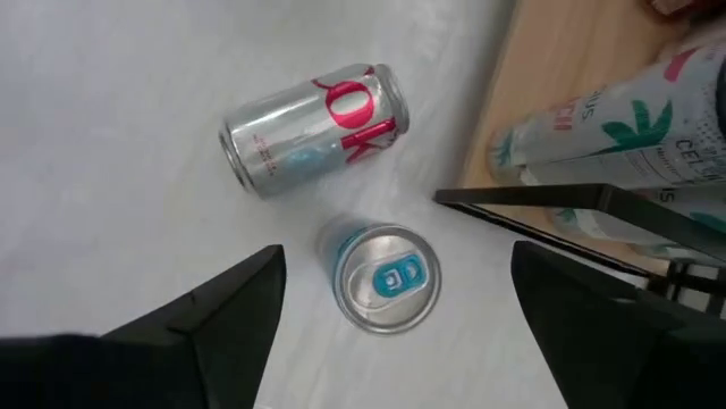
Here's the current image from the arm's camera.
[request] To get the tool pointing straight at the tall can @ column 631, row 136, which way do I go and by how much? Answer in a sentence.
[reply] Pointing the fingers straight at the tall can @ column 631, row 136 calls for a shift of 111 mm right and 26 mm up.
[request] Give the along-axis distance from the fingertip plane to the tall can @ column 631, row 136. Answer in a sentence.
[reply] The tall can @ column 631, row 136 lies ahead of the gripper tips, along the gripper axis, by 70 mm.
